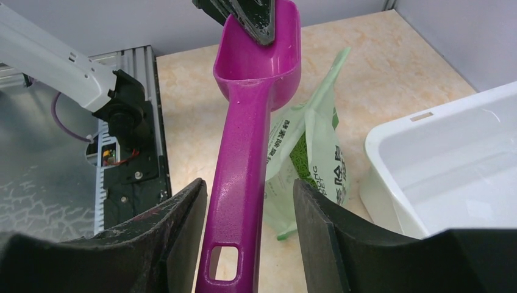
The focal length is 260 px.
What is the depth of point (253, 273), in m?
0.101
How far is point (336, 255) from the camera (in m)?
0.074
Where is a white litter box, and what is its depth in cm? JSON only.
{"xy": [438, 185], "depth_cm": 47.7}
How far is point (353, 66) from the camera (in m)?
0.655
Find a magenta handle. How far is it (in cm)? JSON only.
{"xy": [234, 218], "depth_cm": 11.0}
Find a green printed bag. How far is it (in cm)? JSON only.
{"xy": [311, 140], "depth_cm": 28.0}
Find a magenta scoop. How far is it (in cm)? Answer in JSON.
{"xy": [257, 70], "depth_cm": 21.3}
